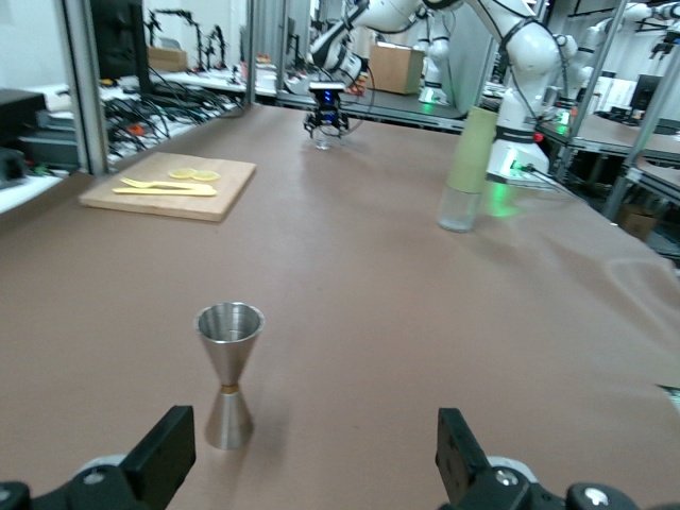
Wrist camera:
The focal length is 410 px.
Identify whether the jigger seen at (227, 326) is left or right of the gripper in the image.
left
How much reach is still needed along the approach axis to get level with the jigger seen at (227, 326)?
15.1 centimeters
